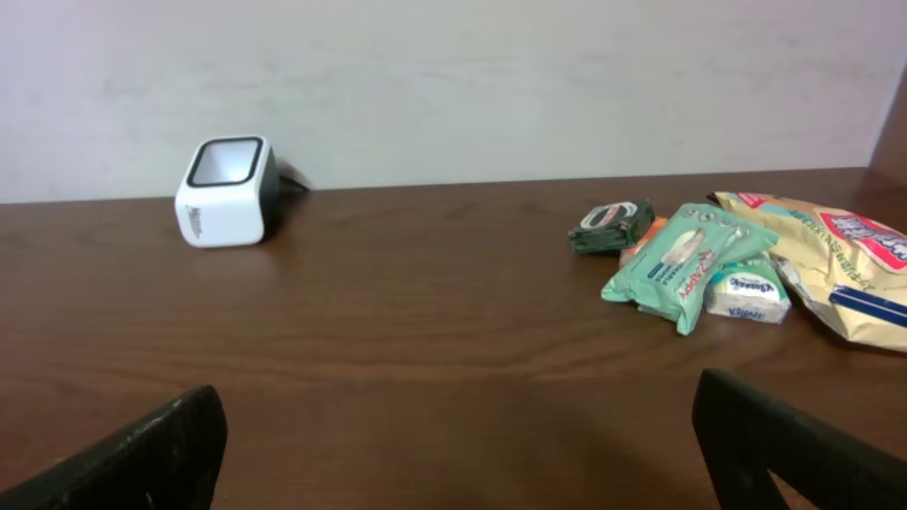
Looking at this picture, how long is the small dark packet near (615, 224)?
Roughly 7.8 cm.
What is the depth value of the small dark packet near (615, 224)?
Roughly 42.4 cm.
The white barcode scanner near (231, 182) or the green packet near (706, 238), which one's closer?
The green packet.
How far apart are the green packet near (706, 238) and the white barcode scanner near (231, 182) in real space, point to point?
Roughly 45.2 cm.
